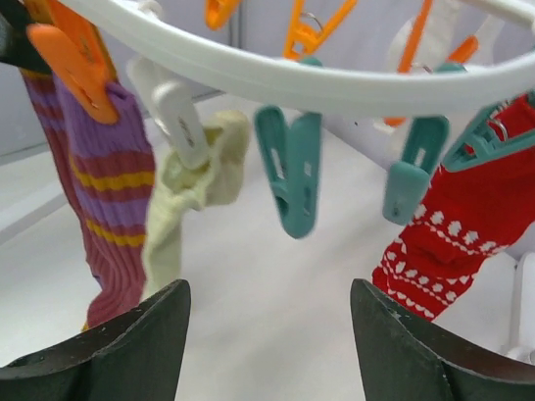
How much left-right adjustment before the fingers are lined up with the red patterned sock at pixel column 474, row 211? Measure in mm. right 151
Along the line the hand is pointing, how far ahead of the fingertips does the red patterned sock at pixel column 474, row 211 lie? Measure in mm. 120
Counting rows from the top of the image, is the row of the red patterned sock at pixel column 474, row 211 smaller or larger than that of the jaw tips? smaller
